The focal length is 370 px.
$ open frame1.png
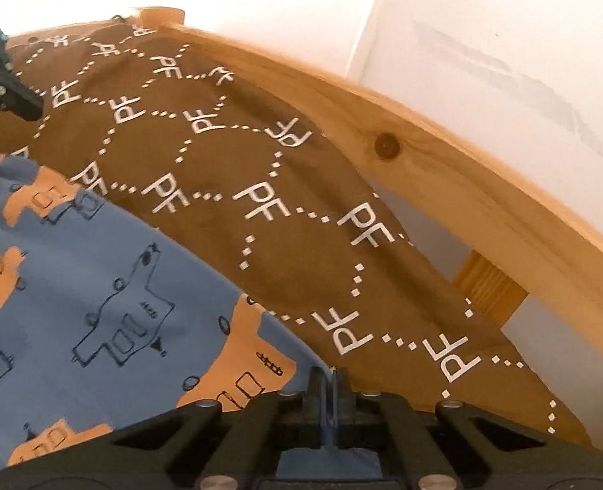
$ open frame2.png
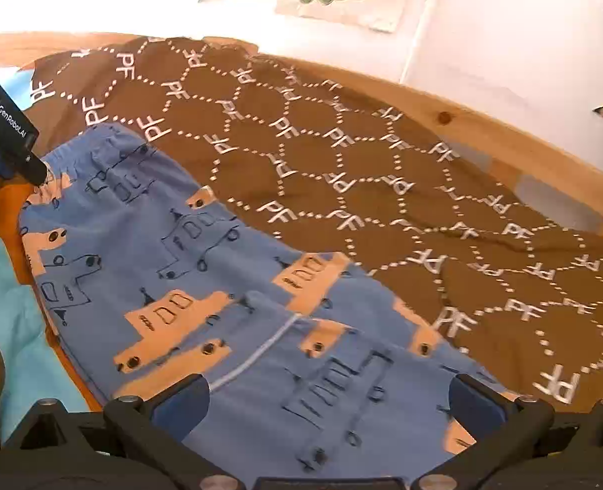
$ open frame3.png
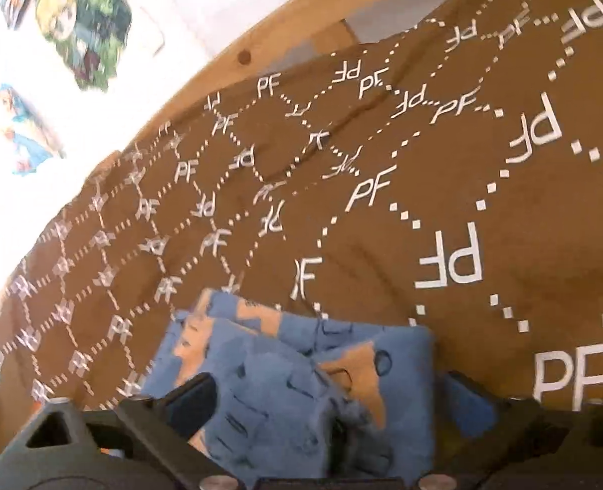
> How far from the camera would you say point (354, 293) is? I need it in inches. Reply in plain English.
From where the picture was taken, point (354, 293) is about 7.5 inches away.
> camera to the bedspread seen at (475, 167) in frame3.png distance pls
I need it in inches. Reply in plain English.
Measured from the camera, the bedspread seen at (475, 167) in frame3.png is 6.2 inches away.
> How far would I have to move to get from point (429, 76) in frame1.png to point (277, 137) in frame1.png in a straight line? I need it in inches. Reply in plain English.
The straight-line distance between point (429, 76) in frame1.png and point (277, 137) in frame1.png is 5.2 inches.
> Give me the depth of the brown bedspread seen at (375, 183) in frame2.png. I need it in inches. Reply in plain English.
Measured from the camera, the brown bedspread seen at (375, 183) in frame2.png is 16.9 inches away.
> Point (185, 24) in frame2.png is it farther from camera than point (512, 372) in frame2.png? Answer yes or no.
Yes.
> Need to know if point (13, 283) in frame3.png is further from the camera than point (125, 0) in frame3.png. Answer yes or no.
No.
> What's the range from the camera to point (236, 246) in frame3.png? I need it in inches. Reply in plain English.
Point (236, 246) in frame3.png is at a depth of 13.1 inches.
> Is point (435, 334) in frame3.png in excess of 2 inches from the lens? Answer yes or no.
Yes.
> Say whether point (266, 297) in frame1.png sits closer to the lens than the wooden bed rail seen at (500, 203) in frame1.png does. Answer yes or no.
No.
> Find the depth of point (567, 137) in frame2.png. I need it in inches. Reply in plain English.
Seen from the camera, point (567, 137) in frame2.png lies at a depth of 17.5 inches.
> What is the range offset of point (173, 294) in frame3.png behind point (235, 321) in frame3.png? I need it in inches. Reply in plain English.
Point (173, 294) in frame3.png sits deeper in the scene than point (235, 321) in frame3.png, by 4.7 inches.
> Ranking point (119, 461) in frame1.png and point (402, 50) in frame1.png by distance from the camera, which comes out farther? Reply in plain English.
In terms of distance to the camera, between point (119, 461) in frame1.png and point (402, 50) in frame1.png the larger belongs to point (402, 50) in frame1.png.
